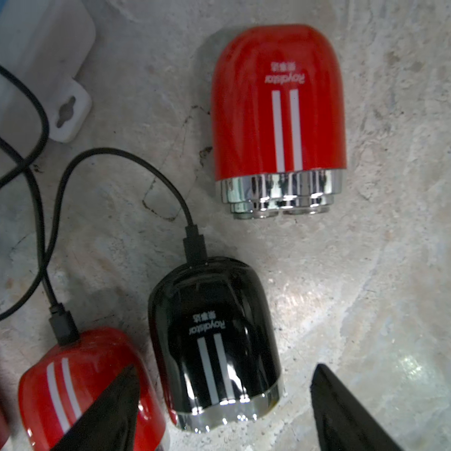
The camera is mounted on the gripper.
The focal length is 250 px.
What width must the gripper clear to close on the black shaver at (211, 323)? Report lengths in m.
0.052 meters.
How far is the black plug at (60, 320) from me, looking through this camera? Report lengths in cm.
11.6 centimeters.
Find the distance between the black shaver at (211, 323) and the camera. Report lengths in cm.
10.2 centimeters.
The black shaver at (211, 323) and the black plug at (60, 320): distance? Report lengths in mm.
71 millimeters.
